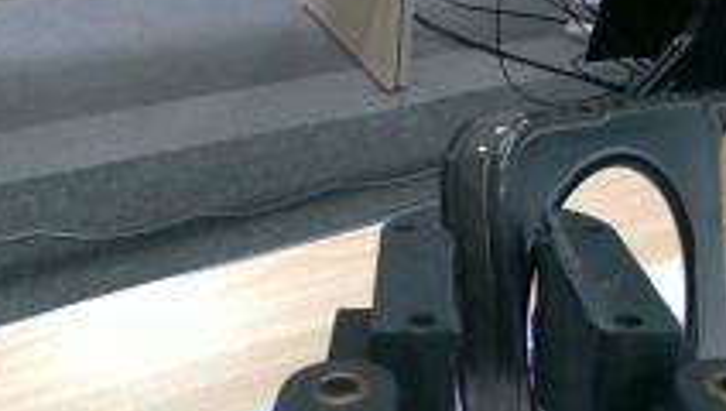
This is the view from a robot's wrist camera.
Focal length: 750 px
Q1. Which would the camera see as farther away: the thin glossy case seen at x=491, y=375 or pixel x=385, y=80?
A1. pixel x=385, y=80

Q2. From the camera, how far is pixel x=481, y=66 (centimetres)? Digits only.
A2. 189

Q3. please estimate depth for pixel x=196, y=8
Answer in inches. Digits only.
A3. 84

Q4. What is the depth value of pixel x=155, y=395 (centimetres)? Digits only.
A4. 30

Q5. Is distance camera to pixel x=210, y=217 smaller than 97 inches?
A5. Yep.

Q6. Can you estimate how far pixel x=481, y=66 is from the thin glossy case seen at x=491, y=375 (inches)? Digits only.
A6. 73

